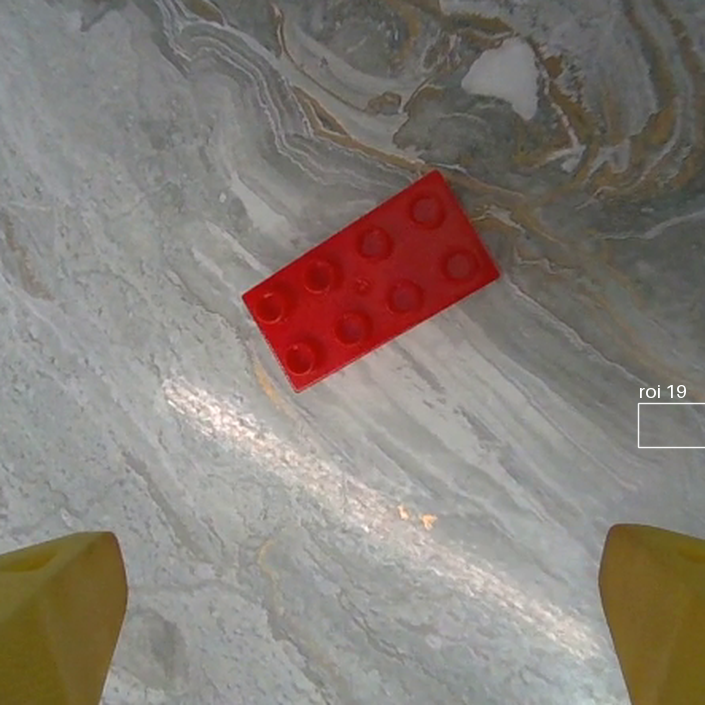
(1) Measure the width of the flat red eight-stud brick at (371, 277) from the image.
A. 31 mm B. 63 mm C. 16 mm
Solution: A
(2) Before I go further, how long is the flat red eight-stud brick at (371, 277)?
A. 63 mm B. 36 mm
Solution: A
